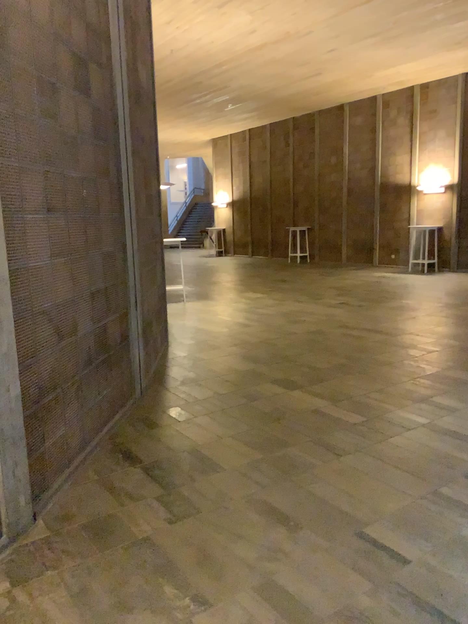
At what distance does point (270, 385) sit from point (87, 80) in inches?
113

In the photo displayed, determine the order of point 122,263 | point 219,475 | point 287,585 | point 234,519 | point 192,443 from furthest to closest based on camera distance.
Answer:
point 122,263, point 192,443, point 219,475, point 234,519, point 287,585

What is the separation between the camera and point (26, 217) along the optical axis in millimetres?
2619

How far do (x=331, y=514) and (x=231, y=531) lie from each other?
530mm

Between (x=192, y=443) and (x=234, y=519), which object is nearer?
(x=234, y=519)

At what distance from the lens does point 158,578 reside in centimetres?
224

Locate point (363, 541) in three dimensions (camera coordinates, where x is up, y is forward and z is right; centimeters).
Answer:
(-111, 244, 61)

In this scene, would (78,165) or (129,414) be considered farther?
(129,414)

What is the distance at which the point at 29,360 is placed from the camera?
8.68 ft

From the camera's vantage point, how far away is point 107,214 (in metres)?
3.77

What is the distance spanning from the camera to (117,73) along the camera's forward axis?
13.1ft

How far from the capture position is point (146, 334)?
4738mm

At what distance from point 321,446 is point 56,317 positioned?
6.21 feet

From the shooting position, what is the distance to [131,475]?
3.12m

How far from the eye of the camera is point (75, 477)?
122 inches

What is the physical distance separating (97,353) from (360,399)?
2.16 meters

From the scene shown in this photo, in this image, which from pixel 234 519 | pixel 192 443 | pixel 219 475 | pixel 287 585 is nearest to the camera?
pixel 287 585

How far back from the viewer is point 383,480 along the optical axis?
2.99m

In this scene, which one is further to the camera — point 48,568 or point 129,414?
point 129,414

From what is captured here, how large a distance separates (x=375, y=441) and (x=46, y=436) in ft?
6.90

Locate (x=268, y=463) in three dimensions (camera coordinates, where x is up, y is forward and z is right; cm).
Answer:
(-99, 325, 22)

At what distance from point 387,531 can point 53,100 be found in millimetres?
2888

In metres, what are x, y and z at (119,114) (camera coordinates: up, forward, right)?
(1.49, 4.04, -0.89)
